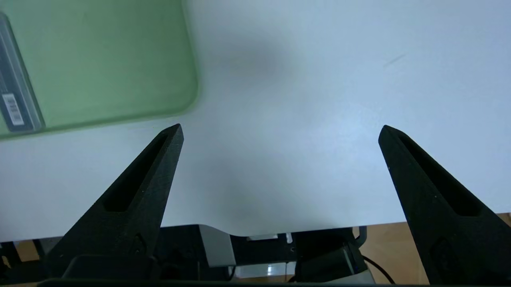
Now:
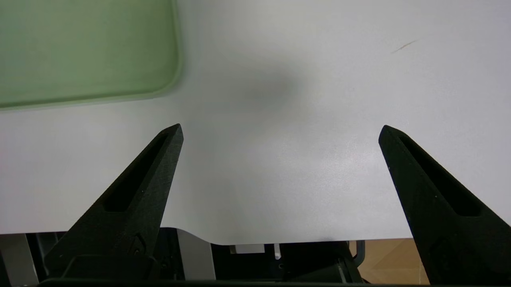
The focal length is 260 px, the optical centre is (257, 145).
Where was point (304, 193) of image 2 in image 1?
[312, 188]
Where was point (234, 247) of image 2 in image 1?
[249, 237]
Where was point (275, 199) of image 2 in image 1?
[287, 195]
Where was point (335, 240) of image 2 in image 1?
[340, 226]
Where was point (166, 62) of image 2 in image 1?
[186, 84]
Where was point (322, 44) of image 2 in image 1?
[323, 62]
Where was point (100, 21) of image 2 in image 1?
[126, 51]
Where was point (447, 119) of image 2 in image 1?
[432, 121]
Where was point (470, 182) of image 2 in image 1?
[453, 172]
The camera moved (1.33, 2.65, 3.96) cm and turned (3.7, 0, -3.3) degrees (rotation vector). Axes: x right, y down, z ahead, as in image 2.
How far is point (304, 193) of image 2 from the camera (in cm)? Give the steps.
Same point in image 1: (312, 188)
Lens distortion: small
Corrected for the turn = (312, 188) rotated by (-3.7, 0, 3.3) degrees = (310, 209)
Parallax in y = 209 - 193 = 16 px
Pixels from centre = 209 - 145 = 64 px
Depth = (focal length · move down - pixels from centre · move ahead) / parallax = (260 · 2.65 - 64 · 3.96) / 16 = (689 - 253.44) / 16 = 435.56 / 16 = 27.2 cm
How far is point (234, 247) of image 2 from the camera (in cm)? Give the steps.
Same point in image 1: (249, 237)
Lens distortion: small
Corrected for the turn = (249, 237) rotated by (-3.7, 0, 3.3) degrees = (243, 256)
Parallax in x = 243 - 234 = 9 px, too small to triangulate
Estimated depth ≈ 39.4 cm
